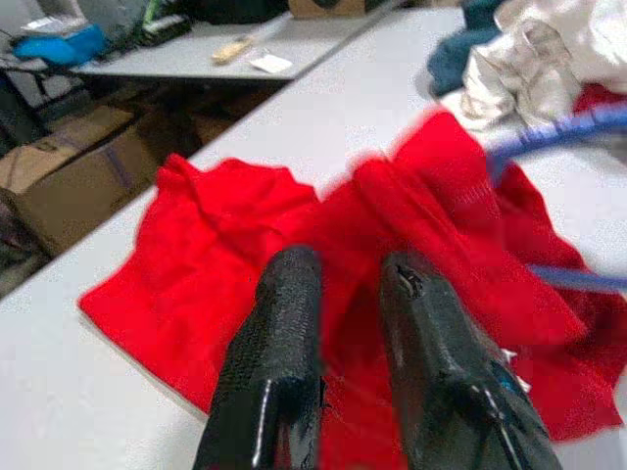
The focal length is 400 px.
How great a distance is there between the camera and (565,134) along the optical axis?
9.8 centimetres

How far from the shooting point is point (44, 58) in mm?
1033

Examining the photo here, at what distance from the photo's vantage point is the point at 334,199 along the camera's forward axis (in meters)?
0.11

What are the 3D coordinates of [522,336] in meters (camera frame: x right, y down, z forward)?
(0.055, 0.028, 0.106)

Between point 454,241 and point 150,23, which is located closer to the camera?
point 454,241

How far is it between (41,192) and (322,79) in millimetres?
758

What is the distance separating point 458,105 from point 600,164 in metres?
0.17

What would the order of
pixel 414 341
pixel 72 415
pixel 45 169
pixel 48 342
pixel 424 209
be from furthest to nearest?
1. pixel 45 169
2. pixel 48 342
3. pixel 72 415
4. pixel 424 209
5. pixel 414 341

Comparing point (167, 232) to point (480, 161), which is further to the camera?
point (167, 232)

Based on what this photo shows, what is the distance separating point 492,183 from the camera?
0.11 metres

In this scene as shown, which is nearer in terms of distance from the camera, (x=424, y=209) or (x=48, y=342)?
(x=424, y=209)

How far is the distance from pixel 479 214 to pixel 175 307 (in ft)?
0.96

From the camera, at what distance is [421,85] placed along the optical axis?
1.905 ft

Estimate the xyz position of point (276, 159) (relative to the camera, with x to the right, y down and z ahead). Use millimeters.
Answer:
(-51, -95, 503)

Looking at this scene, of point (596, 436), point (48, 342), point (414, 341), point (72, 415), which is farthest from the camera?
point (48, 342)

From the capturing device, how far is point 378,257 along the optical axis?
0.10 metres

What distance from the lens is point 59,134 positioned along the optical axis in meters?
1.17

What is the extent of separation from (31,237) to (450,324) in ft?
4.51

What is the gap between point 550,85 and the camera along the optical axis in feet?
1.39

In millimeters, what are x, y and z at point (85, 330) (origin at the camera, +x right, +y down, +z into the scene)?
(-204, 85, 345)

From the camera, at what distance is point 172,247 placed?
1.231ft

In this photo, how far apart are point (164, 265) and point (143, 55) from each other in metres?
0.88

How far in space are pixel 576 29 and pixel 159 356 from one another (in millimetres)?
482
